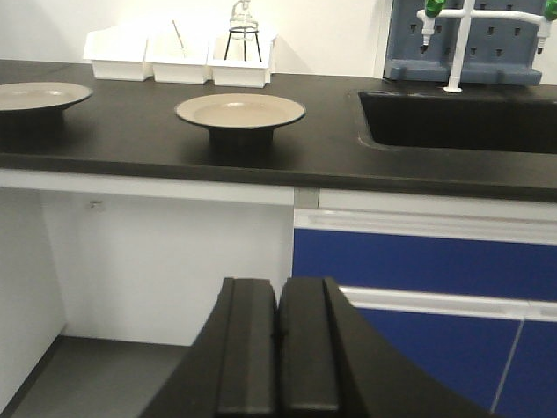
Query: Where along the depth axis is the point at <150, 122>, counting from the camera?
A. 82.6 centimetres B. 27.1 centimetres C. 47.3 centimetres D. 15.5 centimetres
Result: A
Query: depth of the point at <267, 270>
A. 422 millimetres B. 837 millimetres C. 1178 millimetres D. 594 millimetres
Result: C
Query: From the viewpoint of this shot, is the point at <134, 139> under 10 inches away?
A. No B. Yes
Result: A
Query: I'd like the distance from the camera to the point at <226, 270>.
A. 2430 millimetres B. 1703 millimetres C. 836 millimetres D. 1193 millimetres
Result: D
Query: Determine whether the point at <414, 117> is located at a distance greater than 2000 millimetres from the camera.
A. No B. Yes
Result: A
